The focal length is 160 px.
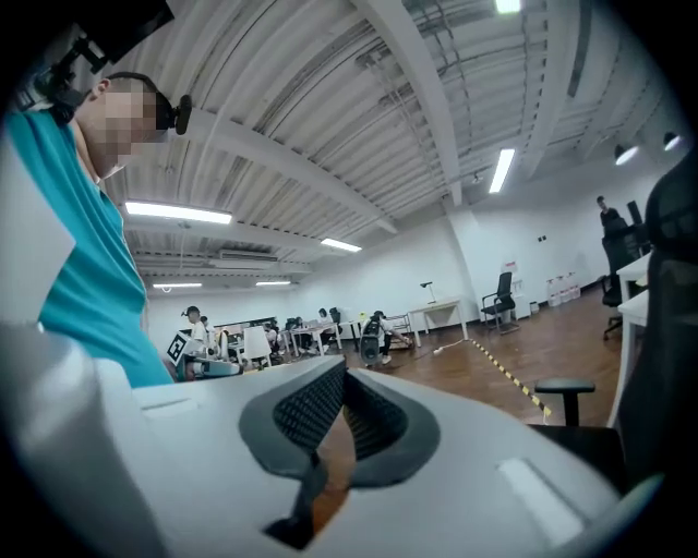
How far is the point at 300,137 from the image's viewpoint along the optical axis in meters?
1.86

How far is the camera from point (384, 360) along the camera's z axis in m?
2.63

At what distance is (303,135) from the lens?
72.53 inches

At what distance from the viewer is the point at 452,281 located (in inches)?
139.75
